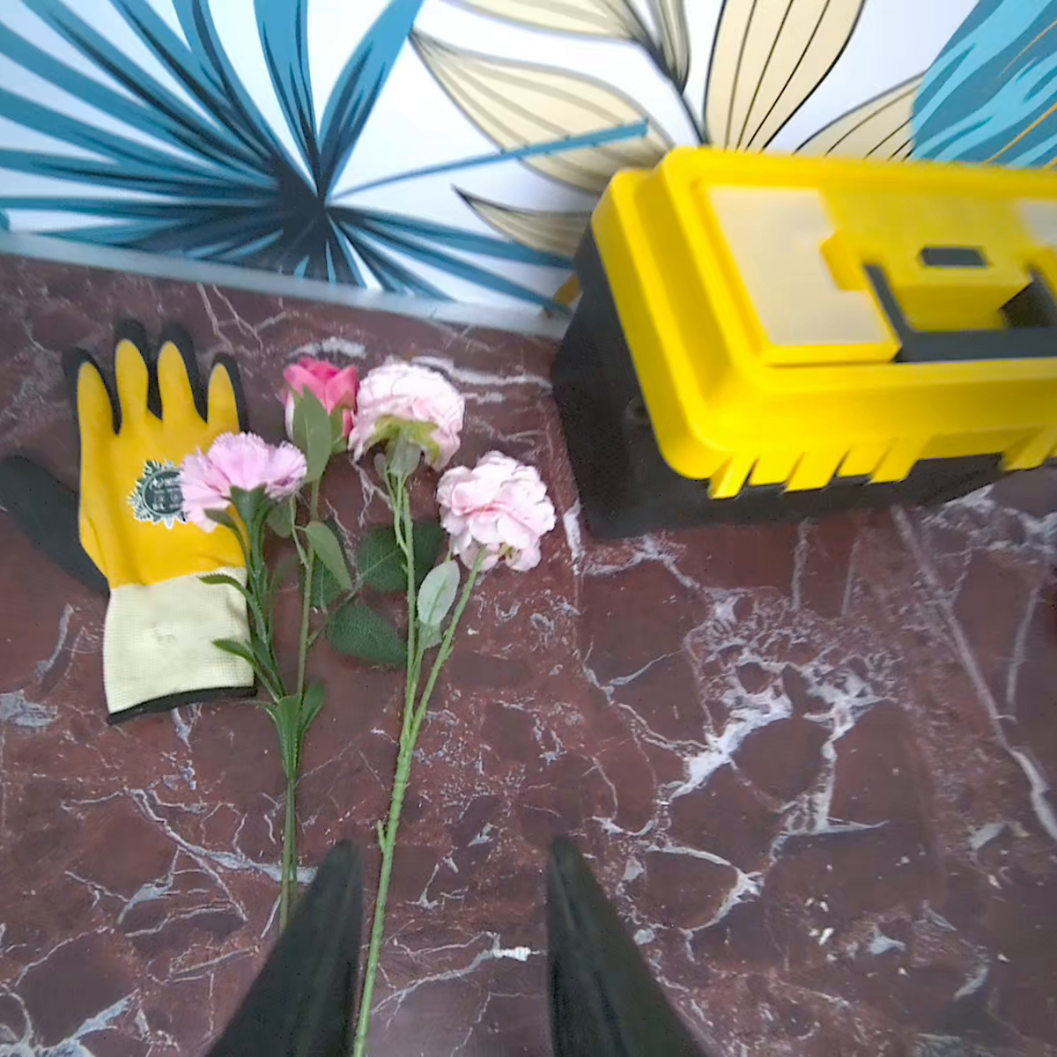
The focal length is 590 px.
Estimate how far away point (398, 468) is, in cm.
38.3
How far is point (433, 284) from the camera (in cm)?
49.1
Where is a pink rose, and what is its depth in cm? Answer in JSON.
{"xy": [495, 508], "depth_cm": 36.8}
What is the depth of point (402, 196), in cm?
42.2
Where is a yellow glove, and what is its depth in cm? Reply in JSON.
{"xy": [161, 420], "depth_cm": 38.0}
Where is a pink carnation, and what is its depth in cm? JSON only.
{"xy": [408, 398], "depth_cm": 36.4}
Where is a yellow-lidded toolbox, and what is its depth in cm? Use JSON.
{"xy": [848, 332], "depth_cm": 29.0}
